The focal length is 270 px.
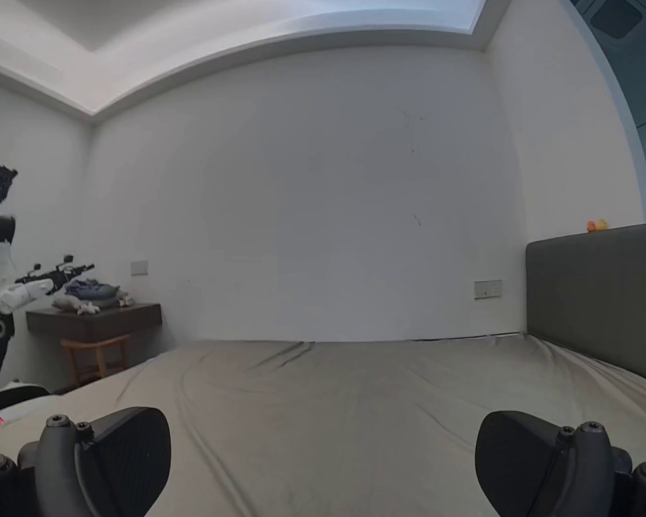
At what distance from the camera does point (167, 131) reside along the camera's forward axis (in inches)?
64.24

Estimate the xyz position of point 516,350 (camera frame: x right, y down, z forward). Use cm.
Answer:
(86.4, 39.5, 98.2)

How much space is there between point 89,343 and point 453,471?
1578 mm

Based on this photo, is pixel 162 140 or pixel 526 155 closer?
pixel 526 155

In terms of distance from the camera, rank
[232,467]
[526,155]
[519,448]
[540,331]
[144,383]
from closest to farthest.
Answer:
1. [519,448]
2. [232,467]
3. [144,383]
4. [540,331]
5. [526,155]

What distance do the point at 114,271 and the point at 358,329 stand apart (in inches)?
69.45

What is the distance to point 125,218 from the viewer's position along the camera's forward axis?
5.420 feet

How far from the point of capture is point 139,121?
1684 millimetres

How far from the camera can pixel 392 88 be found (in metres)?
1.44

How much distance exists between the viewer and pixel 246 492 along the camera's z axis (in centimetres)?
36.7

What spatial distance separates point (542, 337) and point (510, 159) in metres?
1.02

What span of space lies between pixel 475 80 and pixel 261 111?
138.1cm

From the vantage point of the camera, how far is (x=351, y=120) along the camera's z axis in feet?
4.79

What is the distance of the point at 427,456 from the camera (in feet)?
1.46

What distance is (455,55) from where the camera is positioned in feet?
4.57

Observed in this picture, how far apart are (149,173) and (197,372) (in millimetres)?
1431

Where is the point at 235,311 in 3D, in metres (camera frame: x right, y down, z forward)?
(-0.501, 0.298, 1.505)

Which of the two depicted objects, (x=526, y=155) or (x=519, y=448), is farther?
(x=526, y=155)

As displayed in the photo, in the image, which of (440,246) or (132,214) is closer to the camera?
(440,246)

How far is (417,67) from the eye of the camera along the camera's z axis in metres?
1.42

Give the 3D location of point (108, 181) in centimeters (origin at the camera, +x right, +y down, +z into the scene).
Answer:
(-169.5, -64.4, 170.2)

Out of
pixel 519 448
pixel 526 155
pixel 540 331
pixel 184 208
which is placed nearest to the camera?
pixel 519 448

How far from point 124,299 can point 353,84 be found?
1951 millimetres
